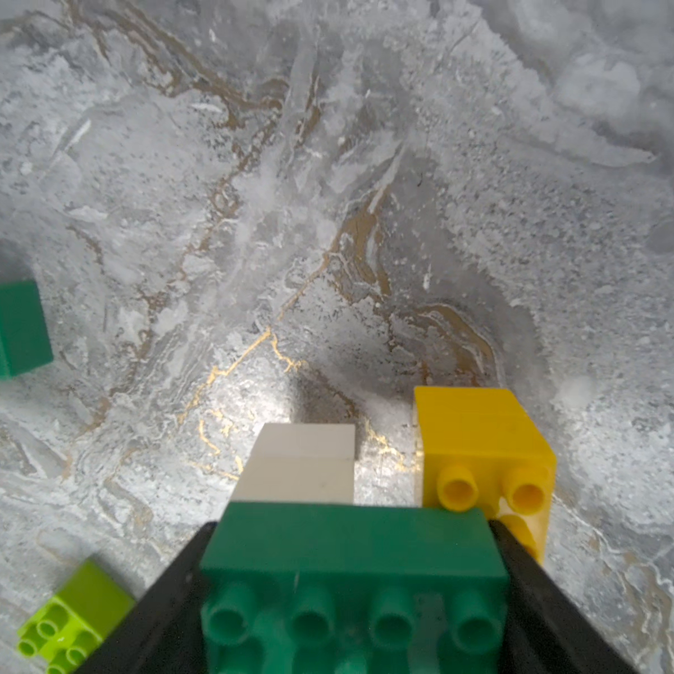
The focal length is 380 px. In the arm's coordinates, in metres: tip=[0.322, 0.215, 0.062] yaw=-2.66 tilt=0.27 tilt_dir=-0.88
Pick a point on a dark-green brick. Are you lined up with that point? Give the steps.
Dark-green brick: at (353, 560)
Spot straight below the gripper: (365, 439)
Gap right in the image: about 0.000 m
Gap up in the image: about 0.013 m (measured parallel to the ground, though from here the point appears below the landing spot)
Image right, in the arm's axes = (cos(yaw), sin(yaw)) = (cos(-2.66), sin(-2.66)) = (-0.886, -0.463)
Image up, in the arm's axes = (-sin(yaw), cos(yaw)) = (0.463, -0.886)
Move = gap right * image right + gap up * image up = 0.000 * (-0.886, -0.463) + 0.013 * (0.463, -0.886) = (0.006, -0.012) m
Goal = tip + move = (0.322, 0.215) + (0.006, -0.012) = (0.328, 0.203) m
Length of the move = sqrt(0.006^2 + (-0.012)^2) = 0.013 m
Lined up (within 0.02 m)? 0.013 < 0.02, so yes
